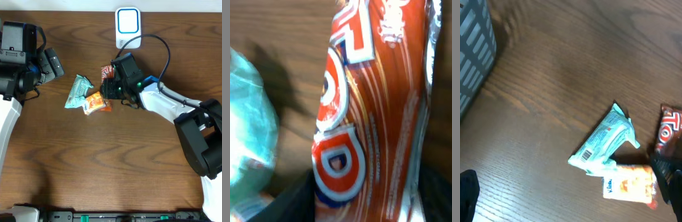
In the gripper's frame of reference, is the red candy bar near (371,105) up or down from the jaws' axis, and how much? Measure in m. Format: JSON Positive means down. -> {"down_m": -0.041}
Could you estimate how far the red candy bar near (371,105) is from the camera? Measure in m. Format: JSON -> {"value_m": 0.076}
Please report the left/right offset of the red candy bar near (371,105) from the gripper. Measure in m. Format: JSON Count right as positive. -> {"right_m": 0.003}
